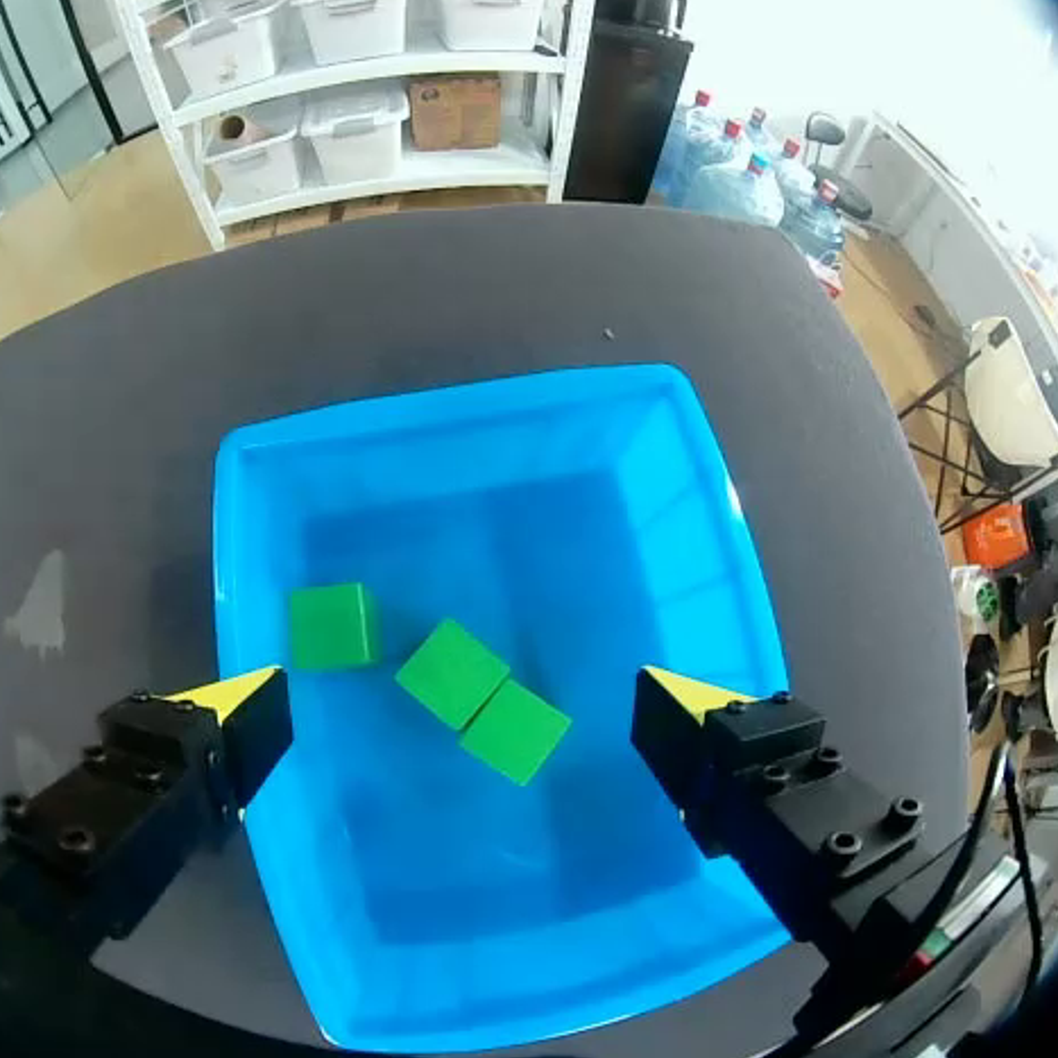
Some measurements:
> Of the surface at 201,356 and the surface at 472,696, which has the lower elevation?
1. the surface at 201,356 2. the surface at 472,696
1
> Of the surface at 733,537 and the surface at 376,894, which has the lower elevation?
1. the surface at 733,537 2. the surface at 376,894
2
